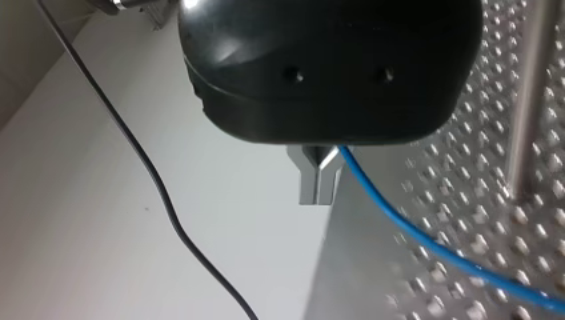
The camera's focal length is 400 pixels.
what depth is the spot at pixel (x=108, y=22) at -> Maybe 2.42 metres.
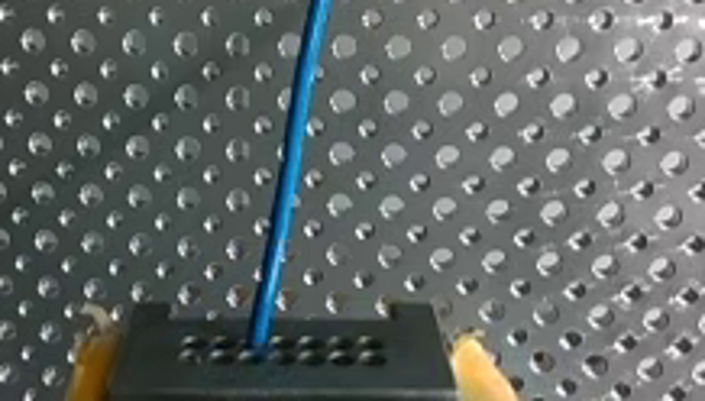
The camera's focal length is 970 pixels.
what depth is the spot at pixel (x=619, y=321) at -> Maybe 0.38 metres.
